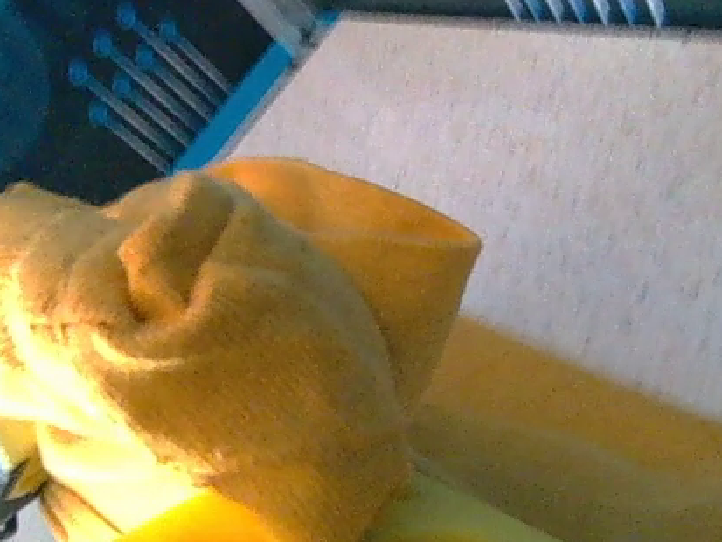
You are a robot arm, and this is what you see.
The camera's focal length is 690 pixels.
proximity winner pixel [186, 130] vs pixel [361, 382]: Pixel [361, 382]
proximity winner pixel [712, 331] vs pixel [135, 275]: Pixel [135, 275]
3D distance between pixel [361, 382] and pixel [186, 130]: 0.70 m
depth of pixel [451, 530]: 0.07 m
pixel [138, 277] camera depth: 0.07 m
